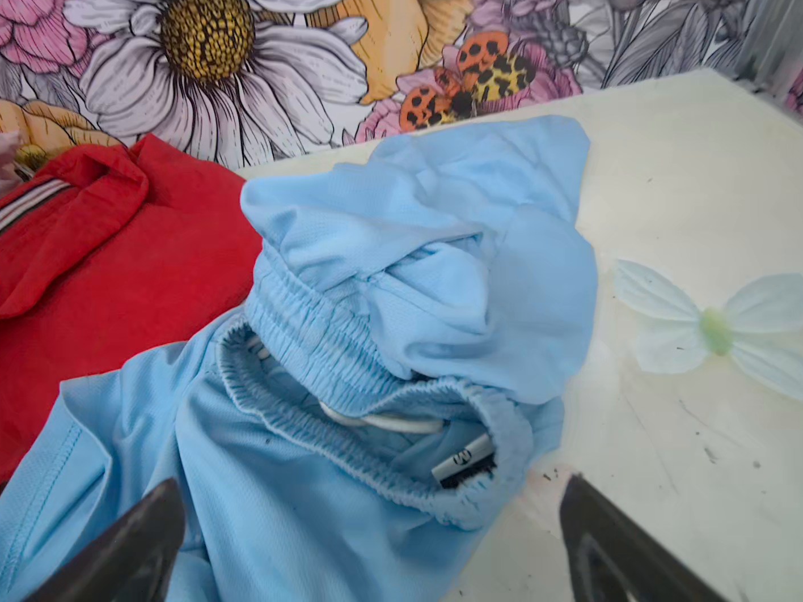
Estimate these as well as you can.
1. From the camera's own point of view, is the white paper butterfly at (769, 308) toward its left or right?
right
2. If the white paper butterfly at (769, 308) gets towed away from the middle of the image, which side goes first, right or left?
right
